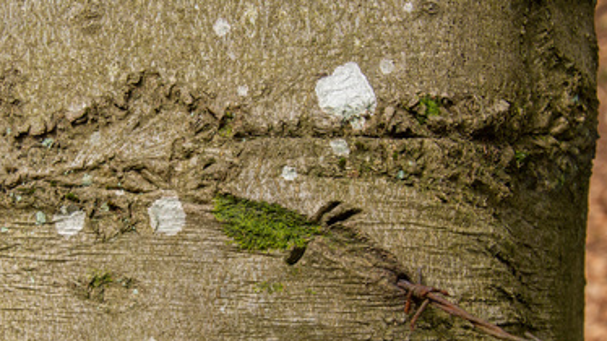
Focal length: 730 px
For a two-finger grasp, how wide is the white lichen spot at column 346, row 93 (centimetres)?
3.4 centimetres
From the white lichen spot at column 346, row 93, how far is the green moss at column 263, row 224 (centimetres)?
8.6 centimetres
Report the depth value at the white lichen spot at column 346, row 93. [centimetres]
40.9 centimetres
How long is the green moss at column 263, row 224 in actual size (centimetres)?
6.0 centimetres
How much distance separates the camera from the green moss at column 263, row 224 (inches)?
16.2 inches
